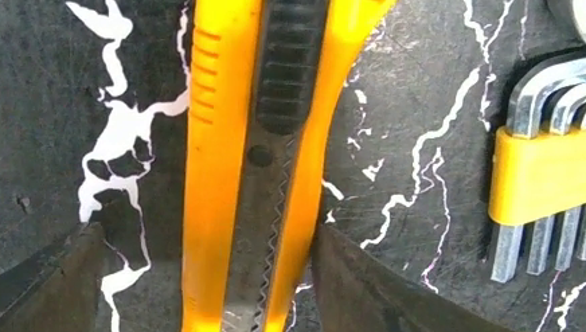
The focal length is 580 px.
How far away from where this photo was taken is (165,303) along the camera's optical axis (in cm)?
15.9

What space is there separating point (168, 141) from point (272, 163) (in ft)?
0.100

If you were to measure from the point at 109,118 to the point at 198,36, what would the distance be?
1.41 inches

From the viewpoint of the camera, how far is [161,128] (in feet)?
0.429

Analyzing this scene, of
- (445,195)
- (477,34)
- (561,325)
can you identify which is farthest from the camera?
(561,325)

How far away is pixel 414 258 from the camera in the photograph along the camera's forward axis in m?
0.160

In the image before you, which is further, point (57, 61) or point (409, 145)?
point (409, 145)

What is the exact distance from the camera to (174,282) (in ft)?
0.510

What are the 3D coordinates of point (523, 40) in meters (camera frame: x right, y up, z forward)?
(0.048, 0.027, 0.131)

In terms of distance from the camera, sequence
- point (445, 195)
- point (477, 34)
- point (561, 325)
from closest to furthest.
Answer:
point (477, 34), point (445, 195), point (561, 325)

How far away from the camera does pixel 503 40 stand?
0.130 metres

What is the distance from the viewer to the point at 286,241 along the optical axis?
12.8 cm

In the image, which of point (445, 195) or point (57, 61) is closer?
point (57, 61)

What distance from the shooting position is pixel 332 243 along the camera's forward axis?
0.419 feet

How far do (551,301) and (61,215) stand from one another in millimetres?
137

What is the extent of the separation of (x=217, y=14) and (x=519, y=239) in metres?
0.097

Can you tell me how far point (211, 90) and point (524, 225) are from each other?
9.2 cm

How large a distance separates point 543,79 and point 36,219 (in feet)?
0.398

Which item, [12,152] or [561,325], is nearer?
[12,152]

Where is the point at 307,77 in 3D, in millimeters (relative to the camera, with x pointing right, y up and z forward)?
(2, 16, 106)

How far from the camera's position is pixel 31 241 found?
0.468 feet

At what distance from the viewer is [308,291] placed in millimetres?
162

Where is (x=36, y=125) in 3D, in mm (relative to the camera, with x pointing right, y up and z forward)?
(-59, 9, 126)
